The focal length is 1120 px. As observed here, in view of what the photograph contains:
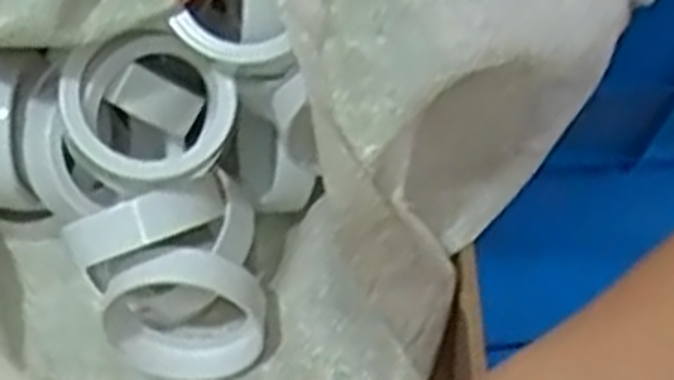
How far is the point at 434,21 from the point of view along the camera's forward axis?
301mm

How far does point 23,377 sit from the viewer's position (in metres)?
0.388

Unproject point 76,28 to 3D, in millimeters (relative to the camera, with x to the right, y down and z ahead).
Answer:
(-74, -46, 317)

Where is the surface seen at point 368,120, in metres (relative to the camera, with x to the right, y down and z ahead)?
(0.008, -0.018, 0.299)

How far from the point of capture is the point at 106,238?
35.5cm

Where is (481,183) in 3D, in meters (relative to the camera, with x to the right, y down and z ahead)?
(0.048, -0.002, 0.374)

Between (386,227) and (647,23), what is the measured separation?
0.754 metres

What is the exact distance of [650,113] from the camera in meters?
1.162

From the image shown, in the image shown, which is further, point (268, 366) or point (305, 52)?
point (268, 366)

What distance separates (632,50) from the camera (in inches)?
41.01

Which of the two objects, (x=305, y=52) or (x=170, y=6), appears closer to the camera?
(x=305, y=52)

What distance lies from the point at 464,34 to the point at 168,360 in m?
0.160

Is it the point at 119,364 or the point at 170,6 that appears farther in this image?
the point at 119,364

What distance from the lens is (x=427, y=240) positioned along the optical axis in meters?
0.340

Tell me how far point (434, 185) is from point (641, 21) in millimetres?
694

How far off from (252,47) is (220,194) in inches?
2.46

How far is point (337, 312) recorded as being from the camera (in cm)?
37.8

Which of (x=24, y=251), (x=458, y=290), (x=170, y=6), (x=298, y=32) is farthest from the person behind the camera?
(x=24, y=251)

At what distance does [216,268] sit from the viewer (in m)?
0.356

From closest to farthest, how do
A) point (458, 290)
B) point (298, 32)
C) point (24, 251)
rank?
point (298, 32), point (458, 290), point (24, 251)

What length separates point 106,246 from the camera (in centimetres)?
35.6

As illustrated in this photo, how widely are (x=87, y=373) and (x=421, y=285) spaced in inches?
4.98

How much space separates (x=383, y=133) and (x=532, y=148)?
9.4 centimetres
